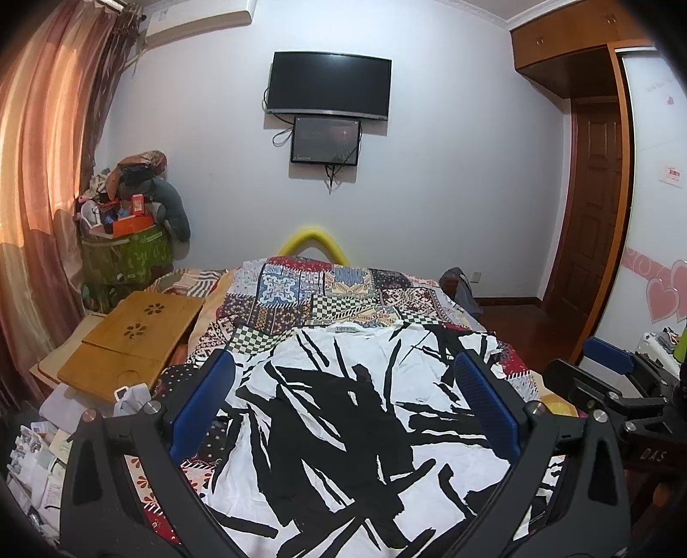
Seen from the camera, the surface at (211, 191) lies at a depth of 1.50 m.
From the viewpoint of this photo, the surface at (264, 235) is 1.65 m away.
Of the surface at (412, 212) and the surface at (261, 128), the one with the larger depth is the surface at (412, 212).
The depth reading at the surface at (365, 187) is 1.61 m.
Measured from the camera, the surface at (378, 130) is 1.47 m away.
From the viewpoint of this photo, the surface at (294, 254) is 1.71 m away.
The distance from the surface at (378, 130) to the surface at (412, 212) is 0.59 m.
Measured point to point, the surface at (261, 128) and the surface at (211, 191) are 0.51 m apart.
